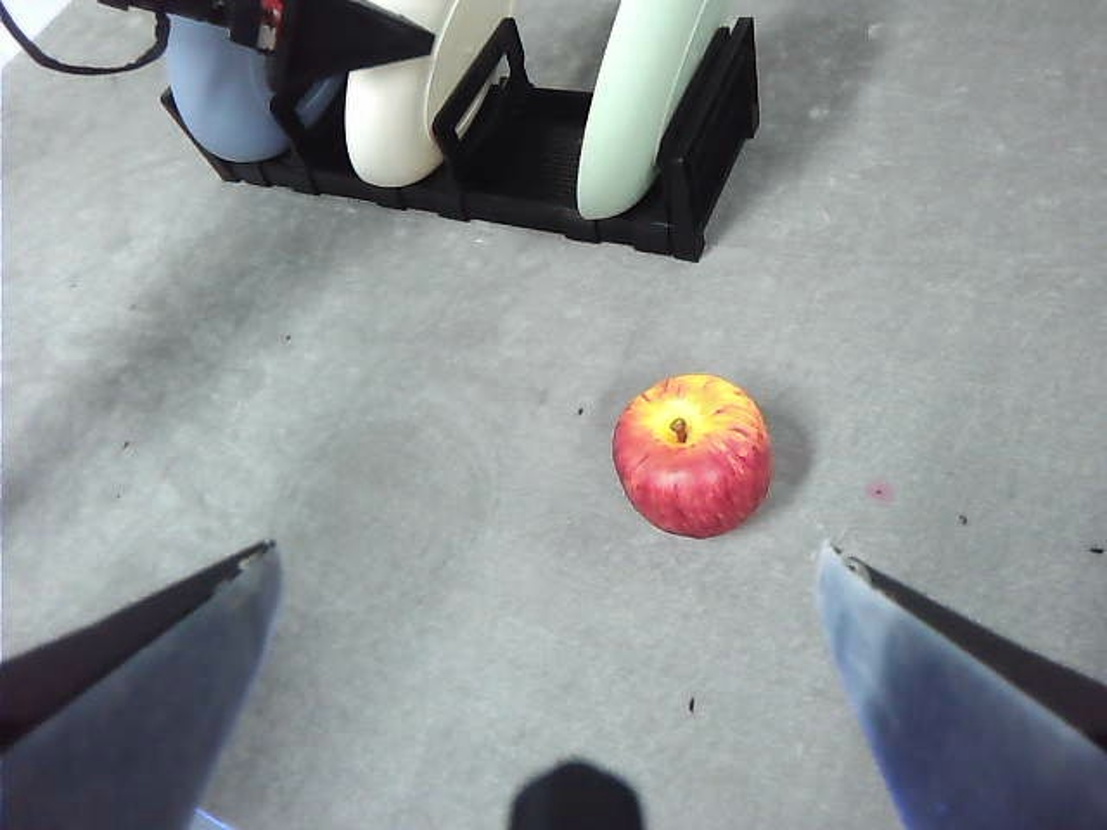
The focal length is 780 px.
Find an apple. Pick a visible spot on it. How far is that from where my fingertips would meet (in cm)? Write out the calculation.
Where the fingertips would meet: pixel (566, 562), depth ≈ 13.4 cm
Apple: pixel (689, 445), depth ≈ 33.7 cm
Ahead = object depth - fingertip depth = 33.7 - 13.4 = 20.3 cm
Right of the fingertips ≈ 5.3 cm
Down from the fingertips ≈ -1.2 cm
Total distance = sqrt(ahead^2 + right^2 + down^2) = sqrt(20.3^2 + 5.3^2 + (-1.2)^2) = 21.0 cm
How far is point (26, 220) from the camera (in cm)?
66.5
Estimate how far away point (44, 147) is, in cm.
71.9
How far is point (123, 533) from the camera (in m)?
0.467
